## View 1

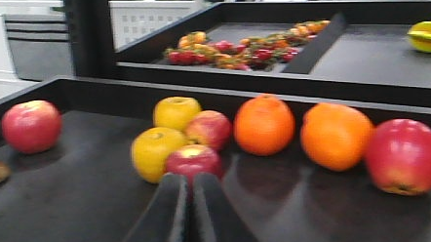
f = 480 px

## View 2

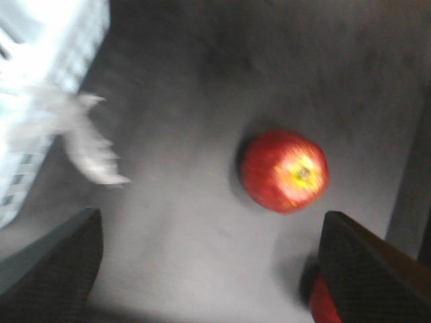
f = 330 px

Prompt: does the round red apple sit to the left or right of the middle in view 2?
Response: Right.

